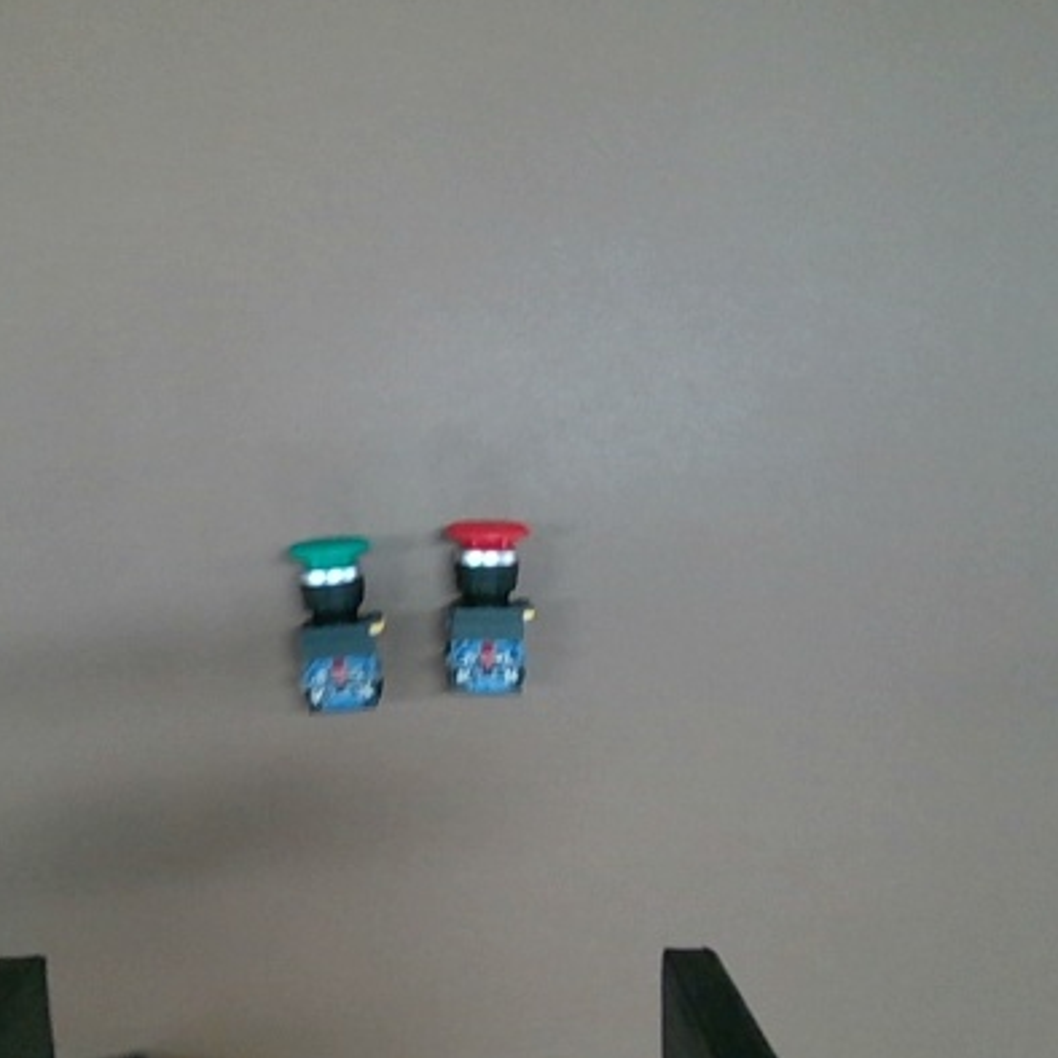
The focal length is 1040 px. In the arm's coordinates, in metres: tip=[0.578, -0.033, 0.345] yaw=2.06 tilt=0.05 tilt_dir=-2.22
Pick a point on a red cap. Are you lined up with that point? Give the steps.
Red cap: at (482, 535)
Where the gripper would land: (410, 665)
Error right in the image ~ 0.033 m
Error up in the image ~ 0.063 m
Image right, in the arm's axes = (cos(yaw), sin(yaw)) = (cos(2.06), sin(2.06)) = (-0.470, 0.883)
Image up, in the arm's axes = (-sin(yaw), cos(yaw)) = (-0.883, -0.470)
Move = error right * image right + error up * image up = 0.033 * (-0.470, 0.883) + 0.063 * (-0.883, -0.470) = (-0.071, 0.000) m
Target = tip + move = (0.578, -0.033) + (-0.071, 0.000) = (0.507, -0.033) m
Distance to move = sqrt((-0.071)**2 + 0.000**2) = 0.071 m
Lined up (within 0.02 m)? 0.071 >= 0.02, so no
